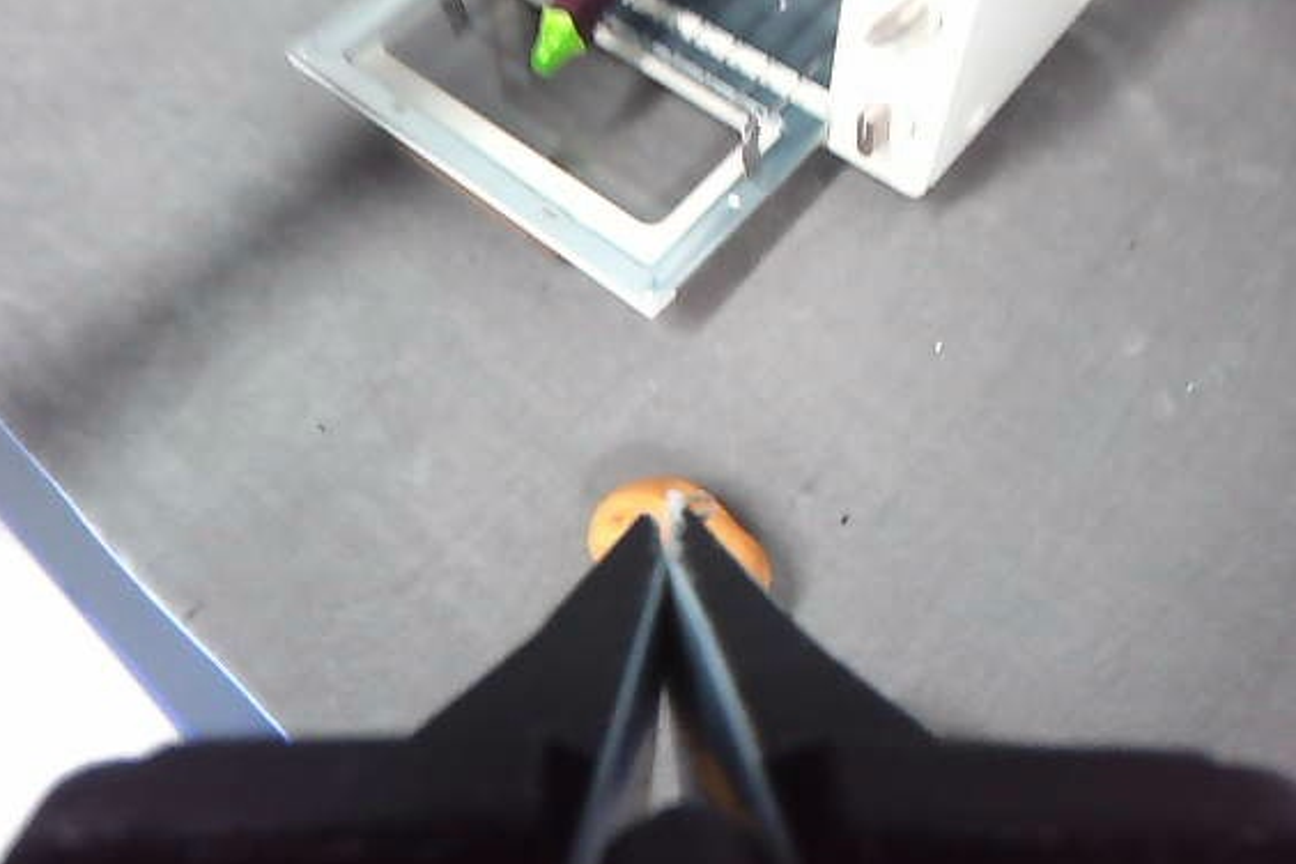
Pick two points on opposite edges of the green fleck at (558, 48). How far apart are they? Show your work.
Real span ≈ 3.4 cm
Endpoints: (551, 74), (568, 12)
Apparent span = √((568 − 551)² + (74 − 12)²) = 64 px
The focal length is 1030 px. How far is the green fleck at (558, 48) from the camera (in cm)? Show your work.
Depth = focal length × real span / apparent span = 1030 × 3.4 / 64 = 54.7 cm
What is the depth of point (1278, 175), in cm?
61.3
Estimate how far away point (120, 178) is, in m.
0.640
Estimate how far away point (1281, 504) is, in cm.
52.3
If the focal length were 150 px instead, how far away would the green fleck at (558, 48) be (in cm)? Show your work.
Depth = focal length × real span / apparent span = 150 × 3.4 / 64 = 8.0 cm
